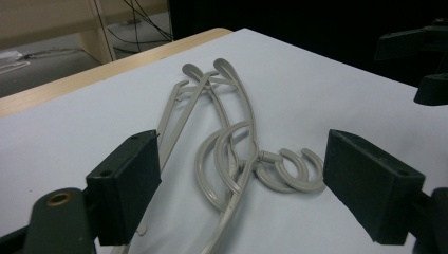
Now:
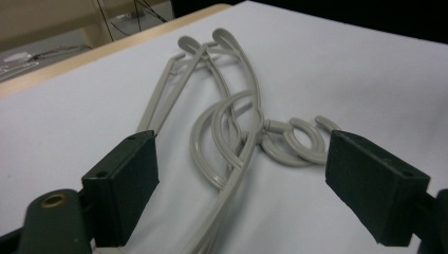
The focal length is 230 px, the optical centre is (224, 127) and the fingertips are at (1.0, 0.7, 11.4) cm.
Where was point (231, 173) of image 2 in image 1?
[231, 198]
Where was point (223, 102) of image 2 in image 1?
[224, 130]
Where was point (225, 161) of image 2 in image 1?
[225, 186]
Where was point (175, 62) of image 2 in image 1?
[180, 89]
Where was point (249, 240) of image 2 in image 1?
out of view
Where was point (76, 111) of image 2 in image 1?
[89, 131]
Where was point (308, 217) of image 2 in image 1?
[293, 237]
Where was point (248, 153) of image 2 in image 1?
[246, 179]
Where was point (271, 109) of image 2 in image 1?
[264, 140]
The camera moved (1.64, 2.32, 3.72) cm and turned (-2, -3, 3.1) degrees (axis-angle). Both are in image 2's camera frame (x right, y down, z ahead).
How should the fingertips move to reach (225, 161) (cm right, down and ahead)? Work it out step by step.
Same point in image 1: (225, 186)
Lens distortion: small
Corrected for the turn = (225, 186) rotated by (2, 3, -3.1) degrees = (240, 177)
Disparity in y = 177 - 161 = 16 px
Pixels from centre = 177 - 127 = 50 px
Depth = (focal length × move down - pixels from centre × move ahead) / disparity = (230 × 2.32 - 50 × 3.72) / 16 = (533.6 - 186) / 16 = 347.6 / 16 = 21.7 cm
Right of the camera = (x - centre x) × depth / focal length = (225 - 224) × 21.7 / 230 = 0.1 cm
Down from the camera = (y - centre y) × depth / focal length = (161 - 127) × 21.7 / 230 = 3.2 cm
From the fingertips = (right, down, depth) - fingertips = (0.1, 3.2, 21.7) - (1.0, 0.7, 11.4) = (-0.9, 2.5, 10.3) cm
If I closed now, would that point be between the fingertips? no
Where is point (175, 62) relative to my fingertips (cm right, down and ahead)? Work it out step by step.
Same point in image 1: (180, 89)
Lens distortion: small
Corrected for the turn = (180, 89) rotated by (2, 3, -3.1) degrees = (190, 83)
Disparity in y = 83 - 62 = 21 px
Pixels from centre = 83 - 127 = -44 px
Depth = (focal length × move down - pixels from centre × move ahead) / disparity = (230 × 2.32 - (-44) × 3.72) / 21 = (533.6 - (-163.68)) / 21 = 697.28 / 21 = 33.2 cm
Right of the camera = (x - centre x) × depth / focal length = (175 - 224) × 33.2 / 230 = -7.1 cm
Down from the camera = (y - centre y) × depth / focal length = (62 - 127) × 33.2 / 230 = -9.4 cm
From the fingertips = (right, down, depth) - fingertips = (-7.1, -9.4, 33.2) - (1.0, 0.7, 11.4) = (-8.1, -10.1, 21.8) cm
If I closed now, would that point be between the fingertips? no
